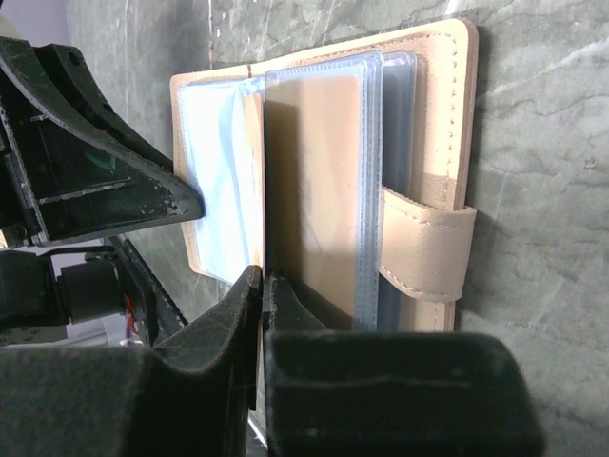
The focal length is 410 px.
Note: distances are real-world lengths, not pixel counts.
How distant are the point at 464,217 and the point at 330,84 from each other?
5.2cm

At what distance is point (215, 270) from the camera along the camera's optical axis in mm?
212

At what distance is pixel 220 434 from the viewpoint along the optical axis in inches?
2.36

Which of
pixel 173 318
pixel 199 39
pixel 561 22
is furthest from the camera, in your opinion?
pixel 173 318

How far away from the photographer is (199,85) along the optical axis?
0.183 meters

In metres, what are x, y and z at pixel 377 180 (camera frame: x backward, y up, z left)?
(-0.108, 0.012, -0.019)

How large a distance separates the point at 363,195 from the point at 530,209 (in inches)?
1.57

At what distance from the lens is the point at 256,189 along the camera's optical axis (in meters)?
0.157

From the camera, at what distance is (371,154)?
107 millimetres

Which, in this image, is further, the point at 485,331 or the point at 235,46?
the point at 235,46

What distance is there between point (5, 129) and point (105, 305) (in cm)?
27.1

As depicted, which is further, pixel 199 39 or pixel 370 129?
pixel 199 39

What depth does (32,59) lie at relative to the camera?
19.1 cm

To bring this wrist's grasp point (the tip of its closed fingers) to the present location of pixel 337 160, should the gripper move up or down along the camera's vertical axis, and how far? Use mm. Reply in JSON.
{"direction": "up", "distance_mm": 37}

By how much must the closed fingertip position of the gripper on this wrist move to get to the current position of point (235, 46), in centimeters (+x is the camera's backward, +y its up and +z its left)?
(-2.9, 9.7, 1.6)

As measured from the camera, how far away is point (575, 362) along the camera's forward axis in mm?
86

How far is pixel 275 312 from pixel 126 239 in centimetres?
40.0

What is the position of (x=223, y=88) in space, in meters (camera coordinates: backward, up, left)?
(-0.173, 0.059, 0.035)

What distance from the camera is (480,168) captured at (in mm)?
96

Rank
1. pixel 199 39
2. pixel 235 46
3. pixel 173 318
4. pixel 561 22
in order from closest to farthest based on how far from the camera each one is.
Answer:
pixel 561 22 → pixel 235 46 → pixel 199 39 → pixel 173 318

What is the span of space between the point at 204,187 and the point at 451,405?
0.181 metres

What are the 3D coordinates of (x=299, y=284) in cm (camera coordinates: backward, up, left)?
(-14.7, -2.0, 0.2)

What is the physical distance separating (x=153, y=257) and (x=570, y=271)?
33.9 centimetres

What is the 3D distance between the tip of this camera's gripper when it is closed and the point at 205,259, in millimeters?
81

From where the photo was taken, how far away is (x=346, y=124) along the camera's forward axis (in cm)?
11.3

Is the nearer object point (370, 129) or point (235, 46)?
point (370, 129)

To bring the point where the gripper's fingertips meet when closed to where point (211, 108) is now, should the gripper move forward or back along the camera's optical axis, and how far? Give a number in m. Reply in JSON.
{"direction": "forward", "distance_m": 0.032}
